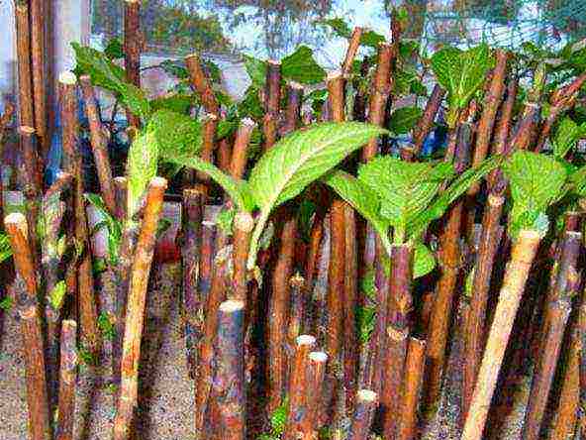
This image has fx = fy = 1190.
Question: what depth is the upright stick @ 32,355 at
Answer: 490 millimetres

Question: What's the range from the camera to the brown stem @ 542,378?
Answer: 521 millimetres

